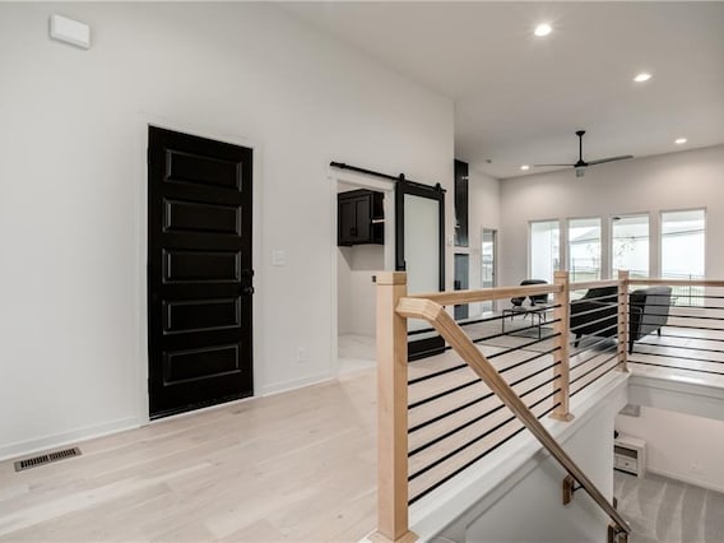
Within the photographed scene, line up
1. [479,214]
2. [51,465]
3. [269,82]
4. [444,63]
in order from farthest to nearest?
[479,214] → [444,63] → [269,82] → [51,465]

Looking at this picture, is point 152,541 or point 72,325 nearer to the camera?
point 152,541

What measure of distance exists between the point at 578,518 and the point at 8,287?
3.70 metres

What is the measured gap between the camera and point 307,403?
3.22 m

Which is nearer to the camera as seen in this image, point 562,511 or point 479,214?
point 562,511

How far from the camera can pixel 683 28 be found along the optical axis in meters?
3.87

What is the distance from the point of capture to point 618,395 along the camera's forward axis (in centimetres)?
366

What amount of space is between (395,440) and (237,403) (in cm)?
210

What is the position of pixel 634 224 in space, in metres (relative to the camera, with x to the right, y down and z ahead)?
(5.32, -0.91, 8.34)

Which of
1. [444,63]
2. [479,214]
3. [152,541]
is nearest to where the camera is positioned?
[152,541]

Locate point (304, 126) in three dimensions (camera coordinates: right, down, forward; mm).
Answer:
(-505, -1261, 3709)

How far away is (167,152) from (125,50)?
2.13 feet

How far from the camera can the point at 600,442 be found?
3220mm

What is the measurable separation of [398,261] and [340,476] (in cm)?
270

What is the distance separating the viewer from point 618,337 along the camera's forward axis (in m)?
3.88

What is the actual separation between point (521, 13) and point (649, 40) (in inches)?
56.6

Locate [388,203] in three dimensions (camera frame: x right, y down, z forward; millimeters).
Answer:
(283, -737, 4598)

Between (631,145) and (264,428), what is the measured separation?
7824 mm

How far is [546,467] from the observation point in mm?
2337

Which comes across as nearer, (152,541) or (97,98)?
(152,541)

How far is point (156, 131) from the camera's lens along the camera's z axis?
281cm

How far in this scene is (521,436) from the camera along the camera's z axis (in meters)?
2.35

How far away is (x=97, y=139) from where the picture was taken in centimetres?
258
